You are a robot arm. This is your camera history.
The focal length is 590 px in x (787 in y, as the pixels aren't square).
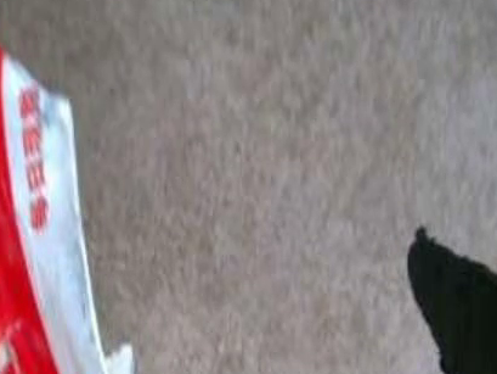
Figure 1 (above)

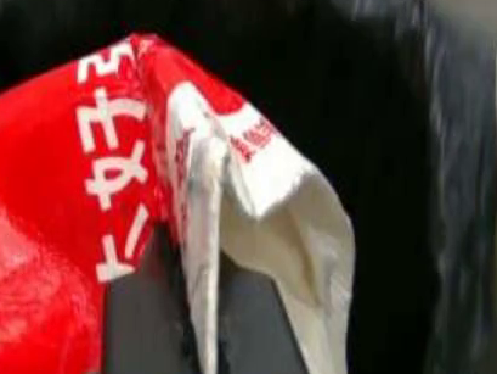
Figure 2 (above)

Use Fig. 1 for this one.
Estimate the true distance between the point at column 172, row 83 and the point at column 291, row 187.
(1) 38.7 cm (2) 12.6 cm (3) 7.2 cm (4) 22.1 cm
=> 3
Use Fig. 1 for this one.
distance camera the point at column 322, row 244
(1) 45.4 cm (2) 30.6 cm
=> 2
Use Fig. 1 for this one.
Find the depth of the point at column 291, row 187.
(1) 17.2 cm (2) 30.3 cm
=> 2
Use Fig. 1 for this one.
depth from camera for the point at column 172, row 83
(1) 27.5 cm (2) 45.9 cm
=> 1
